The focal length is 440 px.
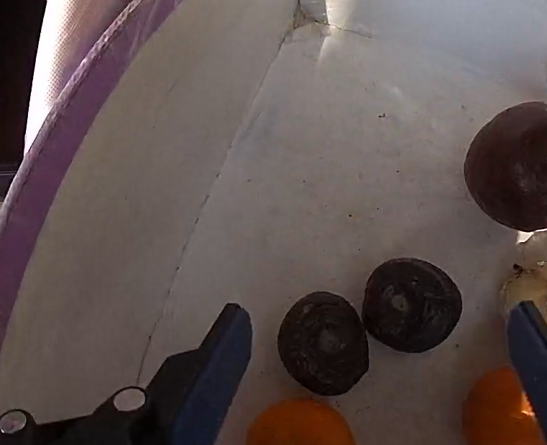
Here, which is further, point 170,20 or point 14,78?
point 14,78

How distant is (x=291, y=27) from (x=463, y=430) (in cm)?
24.0

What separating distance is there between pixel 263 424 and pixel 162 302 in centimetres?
7.2

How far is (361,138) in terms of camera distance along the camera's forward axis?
0.232 meters

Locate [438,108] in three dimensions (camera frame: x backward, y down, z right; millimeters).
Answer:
(-241, -67, 95)

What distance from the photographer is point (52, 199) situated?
0.103m

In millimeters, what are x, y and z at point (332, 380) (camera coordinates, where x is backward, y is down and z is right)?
(-164, 61, 21)

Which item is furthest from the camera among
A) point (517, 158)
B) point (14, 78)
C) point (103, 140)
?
point (14, 78)

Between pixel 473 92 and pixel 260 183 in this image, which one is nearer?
pixel 260 183

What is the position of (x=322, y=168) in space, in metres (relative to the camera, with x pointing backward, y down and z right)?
(-0.225, -0.027, 0.025)

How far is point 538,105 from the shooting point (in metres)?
0.175

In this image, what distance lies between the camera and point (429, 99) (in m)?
0.243

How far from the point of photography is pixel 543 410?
78 millimetres

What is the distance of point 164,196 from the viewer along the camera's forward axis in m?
0.170

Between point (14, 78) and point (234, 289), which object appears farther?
point (14, 78)

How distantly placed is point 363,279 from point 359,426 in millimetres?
68

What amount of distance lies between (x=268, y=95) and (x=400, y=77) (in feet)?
0.264

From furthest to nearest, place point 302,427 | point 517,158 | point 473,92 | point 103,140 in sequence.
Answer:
point 473,92 > point 517,158 > point 302,427 > point 103,140

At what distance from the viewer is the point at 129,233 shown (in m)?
0.149

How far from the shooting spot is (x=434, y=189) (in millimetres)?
220

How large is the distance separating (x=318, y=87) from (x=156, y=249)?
0.132 meters

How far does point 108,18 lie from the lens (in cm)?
11.1

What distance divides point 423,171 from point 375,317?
9.1 centimetres
